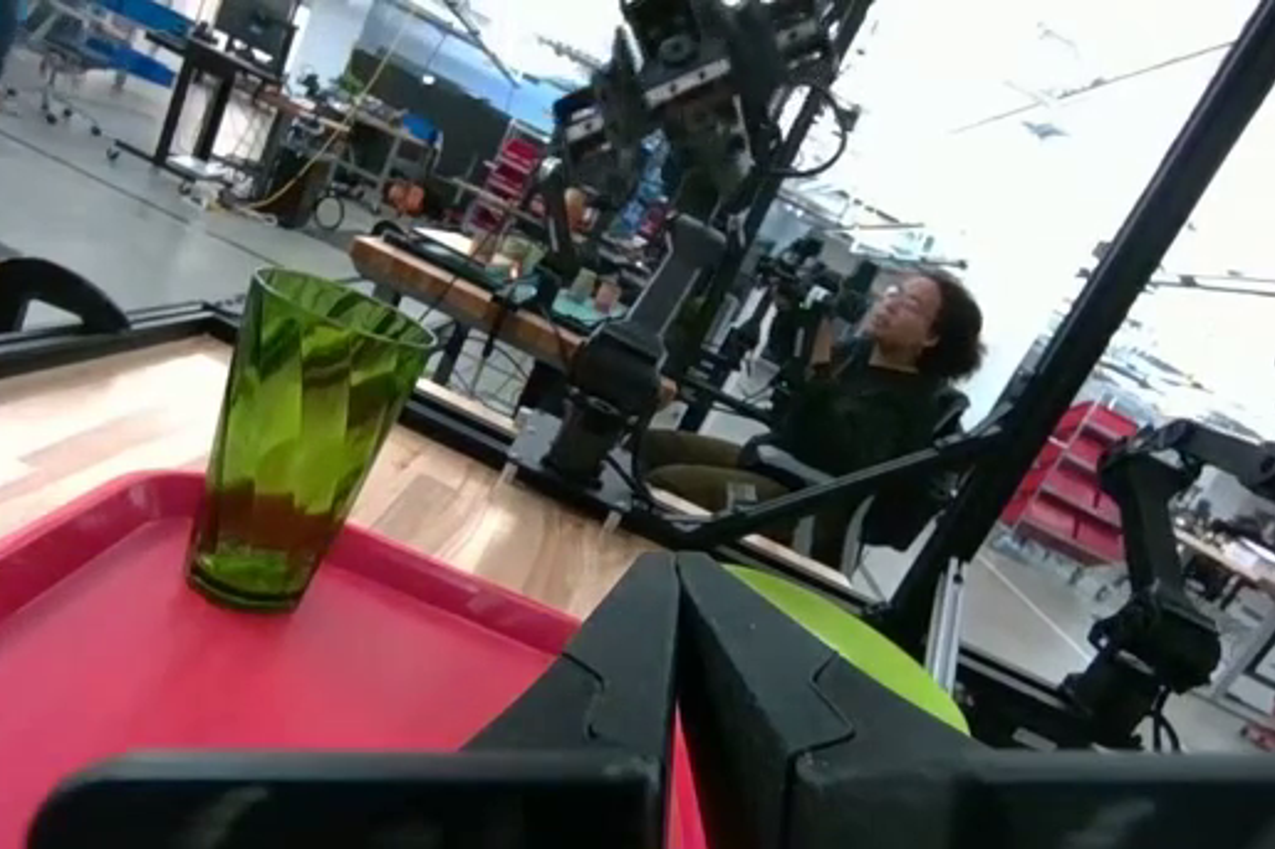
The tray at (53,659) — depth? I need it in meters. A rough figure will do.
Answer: 0.32m
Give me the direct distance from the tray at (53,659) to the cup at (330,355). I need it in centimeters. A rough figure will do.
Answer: 17cm
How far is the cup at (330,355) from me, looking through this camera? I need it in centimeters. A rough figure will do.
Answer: 36cm
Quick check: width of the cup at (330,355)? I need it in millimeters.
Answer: 73mm
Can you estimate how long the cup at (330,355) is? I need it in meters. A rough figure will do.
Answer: 0.17m
